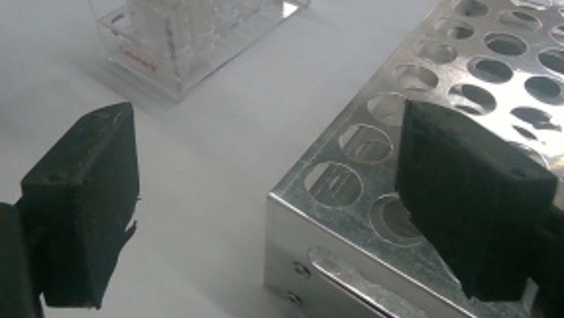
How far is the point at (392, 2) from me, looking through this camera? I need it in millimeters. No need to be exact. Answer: 363 mm
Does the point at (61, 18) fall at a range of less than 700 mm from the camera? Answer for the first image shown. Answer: Yes
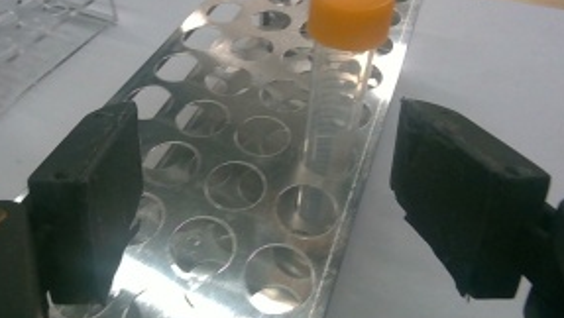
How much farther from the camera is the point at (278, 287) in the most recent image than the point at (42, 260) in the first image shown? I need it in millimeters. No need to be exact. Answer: 47 mm
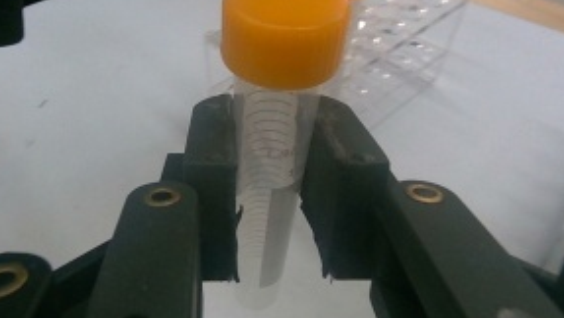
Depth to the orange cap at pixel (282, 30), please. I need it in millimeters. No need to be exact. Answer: 56 mm
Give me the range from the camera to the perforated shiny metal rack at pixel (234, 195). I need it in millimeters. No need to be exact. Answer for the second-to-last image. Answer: 134 mm
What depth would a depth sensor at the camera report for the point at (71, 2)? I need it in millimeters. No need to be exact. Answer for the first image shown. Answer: 350 mm
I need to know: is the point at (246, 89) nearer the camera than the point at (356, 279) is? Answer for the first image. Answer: No
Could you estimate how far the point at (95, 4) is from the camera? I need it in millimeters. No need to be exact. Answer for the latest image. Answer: 396 mm
